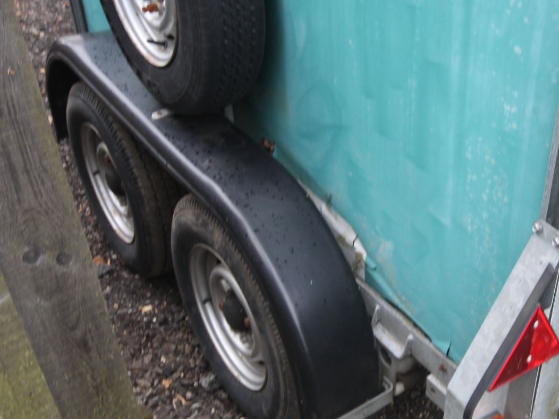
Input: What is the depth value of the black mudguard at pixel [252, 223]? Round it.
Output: Looks like 174 cm.
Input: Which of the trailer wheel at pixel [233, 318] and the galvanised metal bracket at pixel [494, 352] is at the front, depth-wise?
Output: Pretty sure it's the galvanised metal bracket.
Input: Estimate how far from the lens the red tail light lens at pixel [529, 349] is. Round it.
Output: 140 cm from the camera.
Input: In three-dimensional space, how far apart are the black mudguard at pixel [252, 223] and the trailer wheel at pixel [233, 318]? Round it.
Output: ~37 cm
